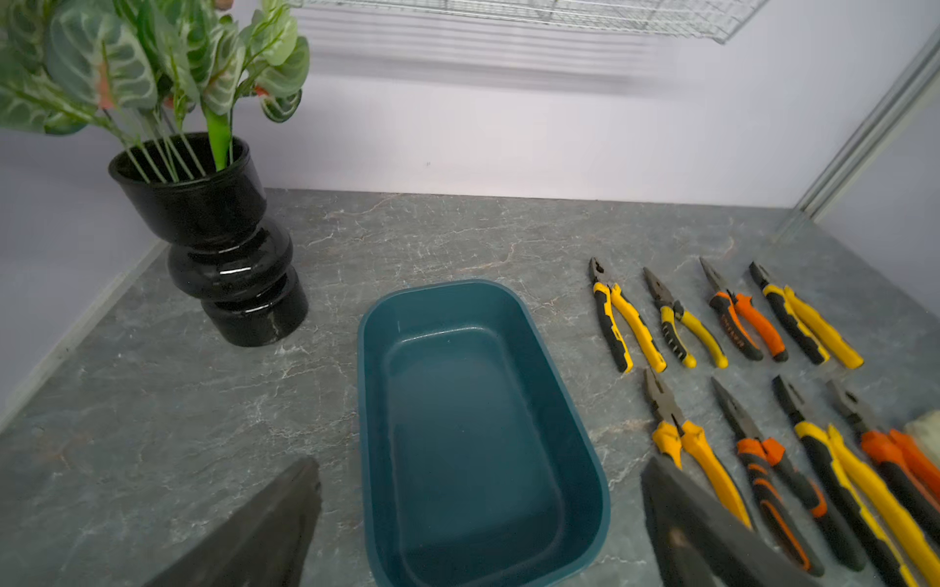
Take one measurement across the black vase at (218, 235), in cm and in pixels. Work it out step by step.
Actual span ≈ 9.9 cm
Edges: (168, 265), (265, 208)
Span in the image = √((265 - 168)² + (265 - 208)²) = 113 px
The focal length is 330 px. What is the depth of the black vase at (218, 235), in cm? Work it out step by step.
Distance from the camera = focal length × actual span / span in the image = 330 × 9.9 / 113 = 28.9 cm
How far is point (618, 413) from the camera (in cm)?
34.2
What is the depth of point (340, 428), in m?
0.310
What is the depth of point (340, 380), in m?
0.342
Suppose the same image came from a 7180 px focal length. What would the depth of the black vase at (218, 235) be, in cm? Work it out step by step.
Distance from the camera = focal length × actual span / span in the image = 7180 × 9.9 / 113 = 629.0 cm
